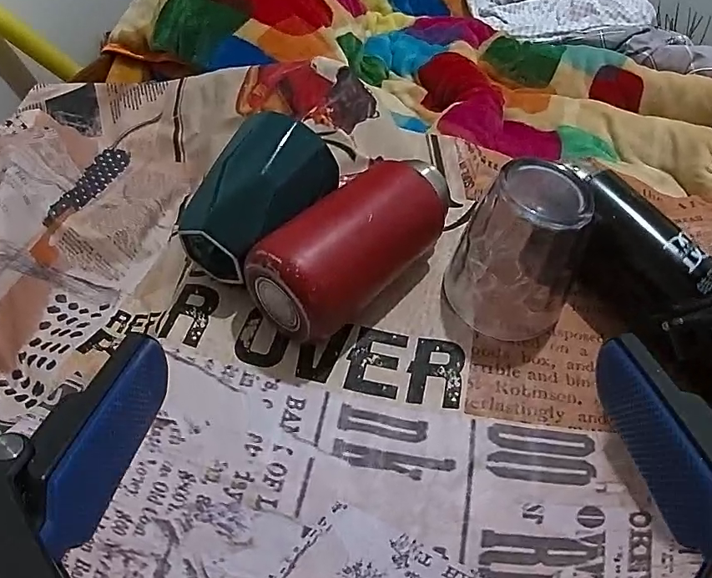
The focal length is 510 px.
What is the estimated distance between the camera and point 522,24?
84.2cm

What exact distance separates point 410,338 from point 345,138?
25.2 cm

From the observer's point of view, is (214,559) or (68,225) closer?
(214,559)

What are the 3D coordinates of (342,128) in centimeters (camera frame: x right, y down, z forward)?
(-1.4, -15.4, 47.9)

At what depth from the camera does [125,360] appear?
103mm

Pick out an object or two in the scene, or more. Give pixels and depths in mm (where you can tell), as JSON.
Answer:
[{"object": "clear glass", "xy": [514, 248]}, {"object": "dark green cup", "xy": [255, 189], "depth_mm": 269}, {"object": "bright patchwork blanket", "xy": [381, 14], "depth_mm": 806}, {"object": "red flask", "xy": [339, 239], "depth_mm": 255}, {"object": "newspaper-print cloth", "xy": [381, 490], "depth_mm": 228}]

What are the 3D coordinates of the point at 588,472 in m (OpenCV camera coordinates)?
(0.115, 0.099, 0.234)

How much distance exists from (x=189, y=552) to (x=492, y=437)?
155 mm

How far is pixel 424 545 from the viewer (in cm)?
21.1

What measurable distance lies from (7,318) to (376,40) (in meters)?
0.66

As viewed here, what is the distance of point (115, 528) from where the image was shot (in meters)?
0.20

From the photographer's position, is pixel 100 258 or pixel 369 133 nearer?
pixel 100 258

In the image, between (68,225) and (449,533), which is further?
(68,225)

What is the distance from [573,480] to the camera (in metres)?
0.23

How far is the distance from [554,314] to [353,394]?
12.2cm

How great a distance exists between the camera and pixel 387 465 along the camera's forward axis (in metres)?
0.24

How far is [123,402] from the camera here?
97 millimetres

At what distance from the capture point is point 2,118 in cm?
111.1
